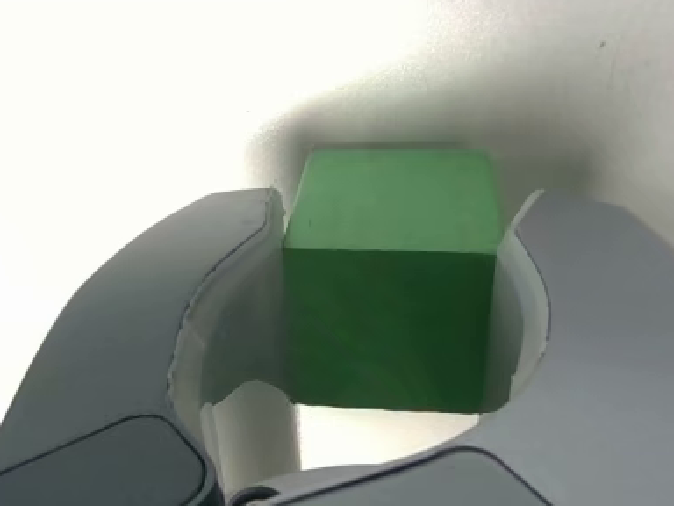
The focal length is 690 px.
Let me know how far beyond the spot at (85, 420) the small solid green cube at (395, 280) sits along the viewing direction.
4 cm
depth check: the spot at (576, 401) vs the spot at (420, 266), which is farther
the spot at (420, 266)
From the camera, how far is the spot at (625, 4)?
14 cm
